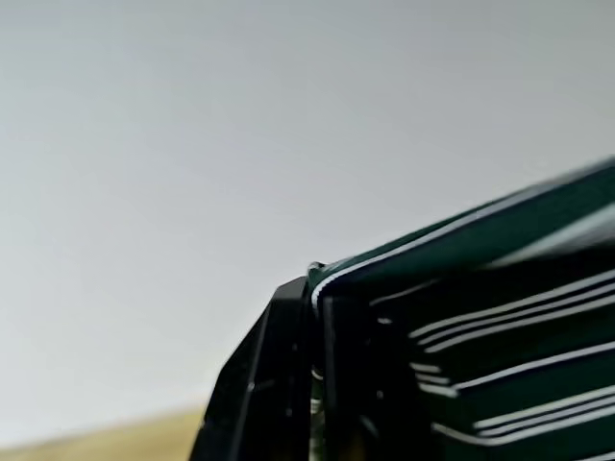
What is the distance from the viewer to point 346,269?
0.275 ft

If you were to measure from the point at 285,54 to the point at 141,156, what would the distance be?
0.776 feet

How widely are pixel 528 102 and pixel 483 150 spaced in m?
0.086

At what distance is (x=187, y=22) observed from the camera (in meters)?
0.359

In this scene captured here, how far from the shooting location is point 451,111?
1.347 feet

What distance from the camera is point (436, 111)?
40.9 centimetres

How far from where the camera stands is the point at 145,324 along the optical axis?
44.6cm

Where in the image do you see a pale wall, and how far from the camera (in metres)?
(193, 144), 0.400 metres

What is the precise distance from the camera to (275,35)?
1.224 ft

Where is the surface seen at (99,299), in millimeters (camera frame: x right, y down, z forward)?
(-316, 74, 430)

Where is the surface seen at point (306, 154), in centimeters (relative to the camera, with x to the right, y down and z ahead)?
(-1.0, -13.4, 41.2)

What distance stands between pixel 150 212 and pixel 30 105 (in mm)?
196

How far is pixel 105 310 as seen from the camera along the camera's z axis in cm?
43.4

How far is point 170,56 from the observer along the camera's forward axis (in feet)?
1.211

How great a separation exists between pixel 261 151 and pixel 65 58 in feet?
0.874
